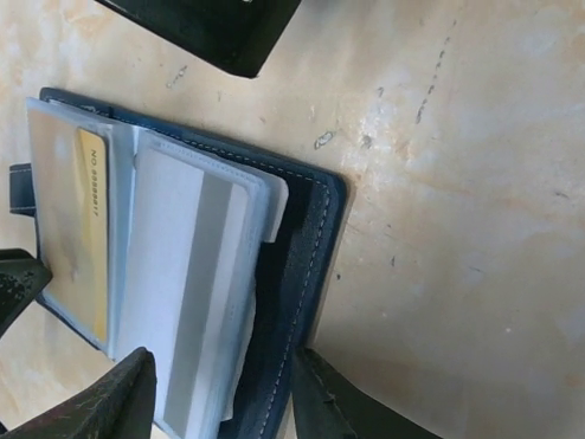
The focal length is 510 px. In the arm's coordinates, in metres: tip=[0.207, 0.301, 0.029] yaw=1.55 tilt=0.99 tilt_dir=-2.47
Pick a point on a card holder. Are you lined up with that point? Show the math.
Card holder: pixel (293, 260)
Spot straight below the gripper: (233, 355)
Gap right in the image ≈ 0.014 m
Gap up in the image ≈ 0.028 m
Image right, in the arm's axes = (cos(yaw), sin(yaw)) = (cos(1.55), sin(1.55)) = (0.021, 1.000)
Image up, in the arm's axes = (-sin(yaw), cos(yaw)) = (-1.000, 0.021)
Move = gap right × image right + gap up × image up = 0.014 × (0.021, 1.000) + 0.028 × (-1.000, 0.021) = (-0.028, 0.015) m
Target = tip + move = (0.207, 0.301) + (-0.028, 0.015) = (0.179, 0.316) m
Length of the move = √((-0.028)² + 0.015²) = 0.032 m
Lined up (within 0.02 m)? 0.032 ≥ 0.02, so no
